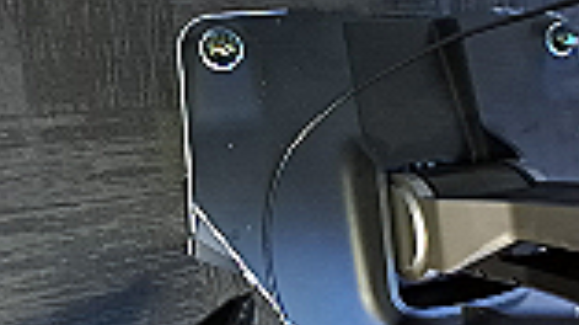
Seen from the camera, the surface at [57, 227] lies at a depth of 62.6 centimetres.
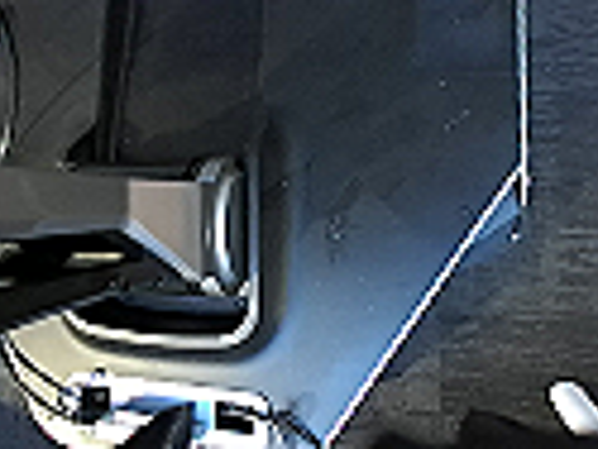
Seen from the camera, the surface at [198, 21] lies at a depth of 48.5 centimetres.
